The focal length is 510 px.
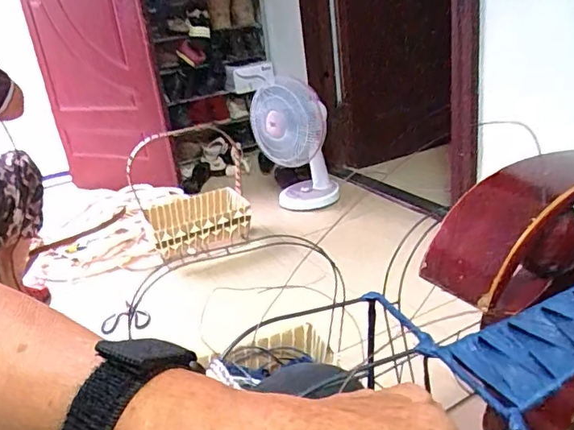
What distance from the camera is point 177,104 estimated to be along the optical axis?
263.2 centimetres

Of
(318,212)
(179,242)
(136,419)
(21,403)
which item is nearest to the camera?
(136,419)

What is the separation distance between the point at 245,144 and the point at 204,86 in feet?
1.257

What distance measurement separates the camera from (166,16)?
7.389ft

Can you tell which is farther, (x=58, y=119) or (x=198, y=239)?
(x=58, y=119)

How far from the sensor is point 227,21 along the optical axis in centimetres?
227.7

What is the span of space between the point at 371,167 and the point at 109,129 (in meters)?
1.194

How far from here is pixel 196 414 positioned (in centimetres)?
17.2

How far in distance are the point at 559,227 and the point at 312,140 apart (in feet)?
4.315

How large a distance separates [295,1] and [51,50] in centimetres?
113.0

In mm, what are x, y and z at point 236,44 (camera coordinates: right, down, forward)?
(-231, -780, 2347)

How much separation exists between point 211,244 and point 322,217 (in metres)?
0.507

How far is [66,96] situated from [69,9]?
1.354 ft

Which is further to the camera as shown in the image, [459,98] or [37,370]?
[459,98]

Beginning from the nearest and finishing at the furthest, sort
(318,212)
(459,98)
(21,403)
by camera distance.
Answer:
(21,403) → (459,98) → (318,212)

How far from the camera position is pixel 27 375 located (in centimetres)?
19.5

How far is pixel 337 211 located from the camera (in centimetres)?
198.5

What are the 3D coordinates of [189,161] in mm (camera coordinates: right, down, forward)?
(-476, -260, 2486)

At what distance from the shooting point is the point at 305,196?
2064 millimetres

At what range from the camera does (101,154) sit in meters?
2.420

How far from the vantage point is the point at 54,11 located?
2180 mm

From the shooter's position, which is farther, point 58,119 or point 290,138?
point 58,119

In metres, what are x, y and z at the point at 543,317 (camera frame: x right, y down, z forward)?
(0.153, 0.061, 0.310)
